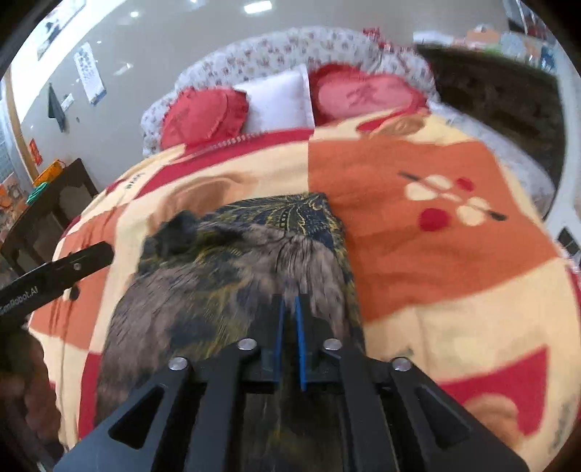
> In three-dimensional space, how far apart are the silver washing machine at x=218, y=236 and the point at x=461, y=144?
I don't see a silver washing machine.
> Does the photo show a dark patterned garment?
Yes
